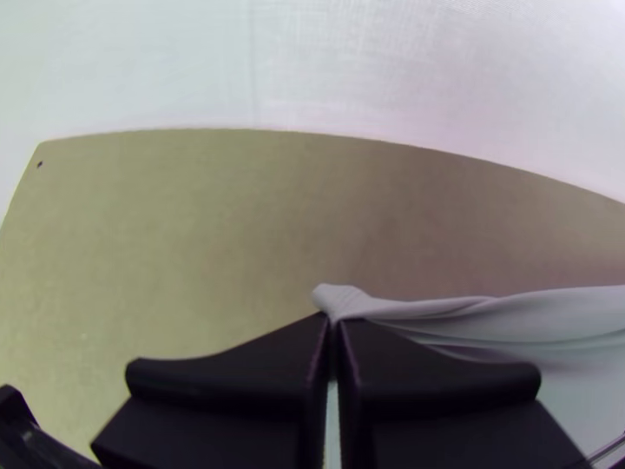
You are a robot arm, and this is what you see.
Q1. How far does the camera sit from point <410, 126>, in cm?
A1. Approximately 20 centimetres.

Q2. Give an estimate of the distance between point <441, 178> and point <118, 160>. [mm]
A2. It's about 221 millimetres.

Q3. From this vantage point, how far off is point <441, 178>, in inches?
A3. Depth: 7 inches.

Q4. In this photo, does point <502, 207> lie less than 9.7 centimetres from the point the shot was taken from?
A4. No.

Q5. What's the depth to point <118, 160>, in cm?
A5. Point <118, 160> sits about 17 centimetres away.

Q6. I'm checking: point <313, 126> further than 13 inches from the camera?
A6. No.

